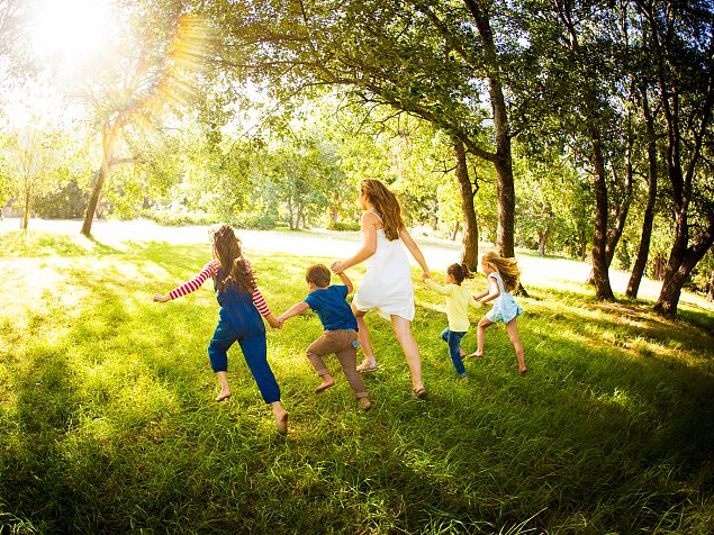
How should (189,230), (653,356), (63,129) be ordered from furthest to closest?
(189,230)
(63,129)
(653,356)

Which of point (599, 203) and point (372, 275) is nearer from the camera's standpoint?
point (372, 275)

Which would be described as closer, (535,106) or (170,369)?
(170,369)

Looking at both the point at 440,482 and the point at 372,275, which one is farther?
the point at 372,275

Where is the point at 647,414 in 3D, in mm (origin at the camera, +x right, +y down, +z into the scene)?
(3405, 1728, 4752)

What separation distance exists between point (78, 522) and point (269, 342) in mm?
3547

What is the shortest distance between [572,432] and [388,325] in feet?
12.3

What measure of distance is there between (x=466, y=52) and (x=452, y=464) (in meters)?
7.41

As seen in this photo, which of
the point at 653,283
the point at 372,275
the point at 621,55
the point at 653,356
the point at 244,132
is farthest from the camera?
the point at 653,283

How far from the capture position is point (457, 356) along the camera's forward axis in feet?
17.4

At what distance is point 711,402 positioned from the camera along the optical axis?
17.7 ft

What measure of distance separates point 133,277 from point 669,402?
1209 cm

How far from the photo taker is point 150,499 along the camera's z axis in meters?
2.90

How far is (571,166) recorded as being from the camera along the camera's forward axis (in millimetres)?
12916

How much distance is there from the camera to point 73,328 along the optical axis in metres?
6.23

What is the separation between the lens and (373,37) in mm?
7275

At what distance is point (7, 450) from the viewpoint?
3289 millimetres

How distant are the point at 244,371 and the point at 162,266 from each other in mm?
9922

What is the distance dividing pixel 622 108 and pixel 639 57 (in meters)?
3.37

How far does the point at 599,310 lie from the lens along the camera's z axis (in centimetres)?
1099

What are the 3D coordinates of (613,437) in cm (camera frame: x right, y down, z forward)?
(262, 175, 413)

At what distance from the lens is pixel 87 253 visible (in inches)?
634

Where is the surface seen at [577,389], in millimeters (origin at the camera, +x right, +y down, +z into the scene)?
(2867, 1593, 5235)
